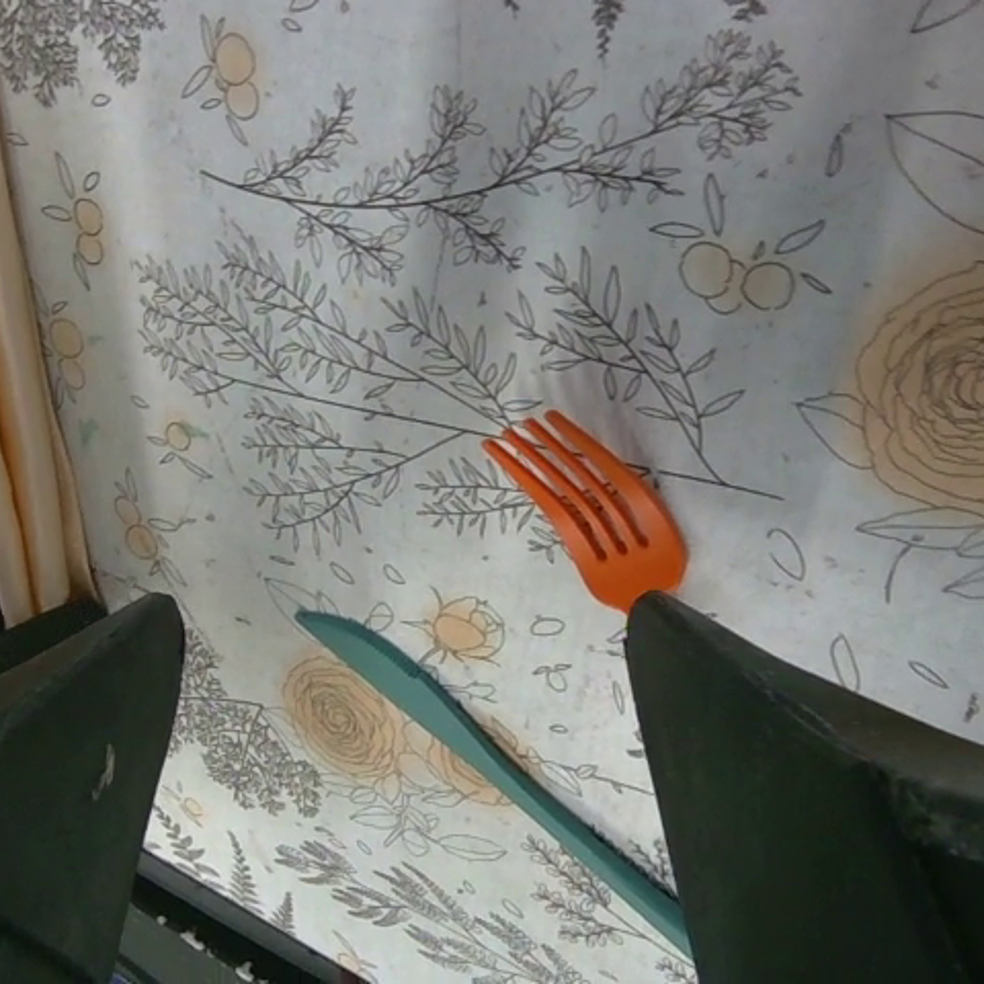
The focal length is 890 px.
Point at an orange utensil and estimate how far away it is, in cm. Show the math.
Position in the image: (601, 507)
Endpoints: (558, 530), (634, 474)
Apparent size = √((634 - 558)² + (530 - 474)²) = 94 px
Physical size ≈ 2.0 cm
Depth = focal length × physical size / apparent size = 890 × 2.0 / 94 = 18.9 cm
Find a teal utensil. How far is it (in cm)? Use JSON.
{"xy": [353, 644], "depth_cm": 22.9}
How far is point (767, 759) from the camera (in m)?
0.09
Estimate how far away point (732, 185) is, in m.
0.14
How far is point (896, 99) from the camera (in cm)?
12.9
